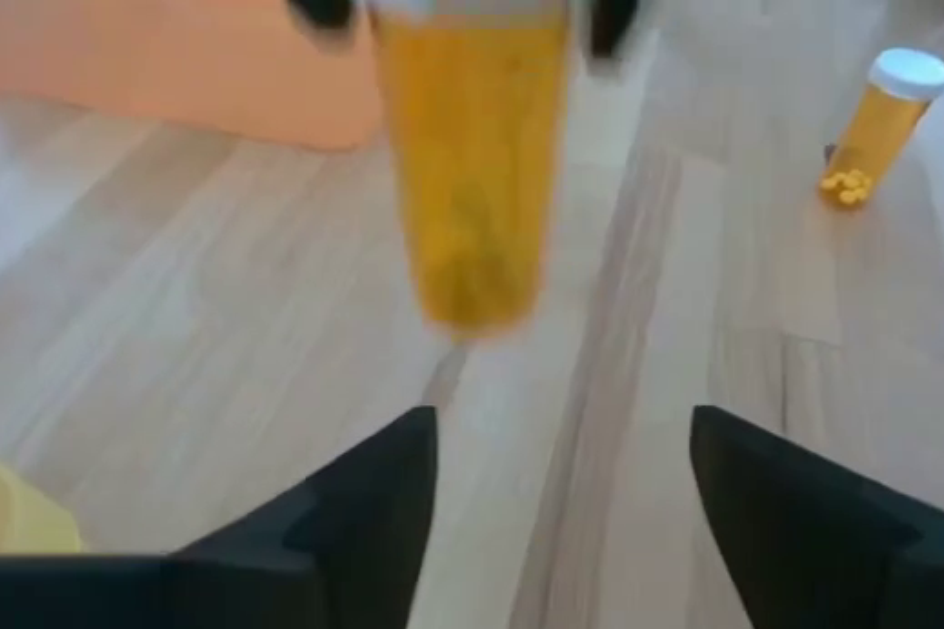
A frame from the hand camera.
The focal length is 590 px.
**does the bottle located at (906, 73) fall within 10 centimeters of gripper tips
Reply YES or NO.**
NO

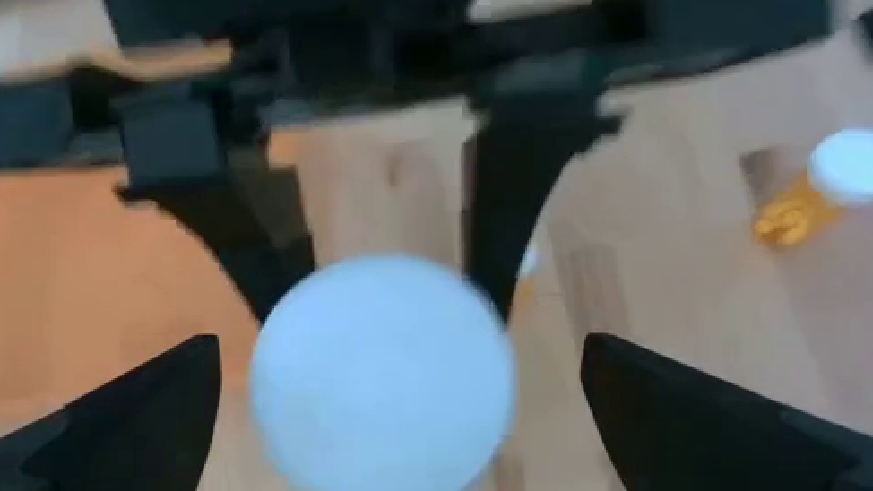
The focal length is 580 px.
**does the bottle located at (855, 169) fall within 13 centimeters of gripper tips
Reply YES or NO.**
NO

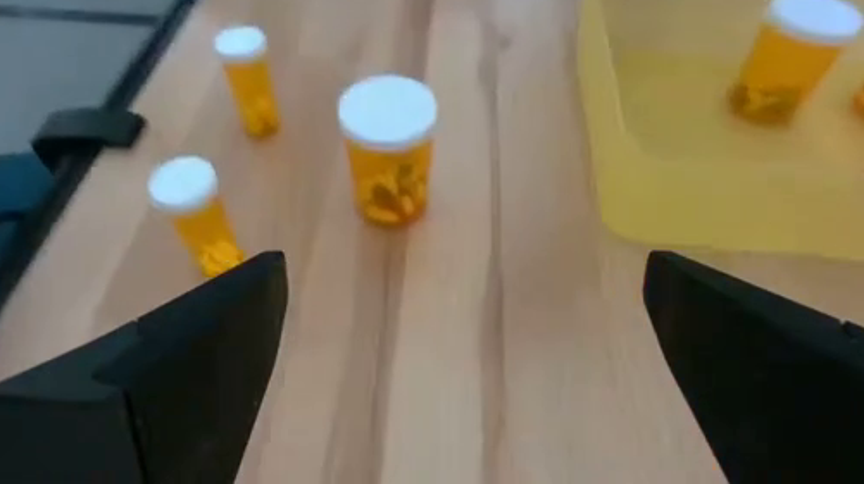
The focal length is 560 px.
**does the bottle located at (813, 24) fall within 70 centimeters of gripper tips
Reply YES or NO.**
YES

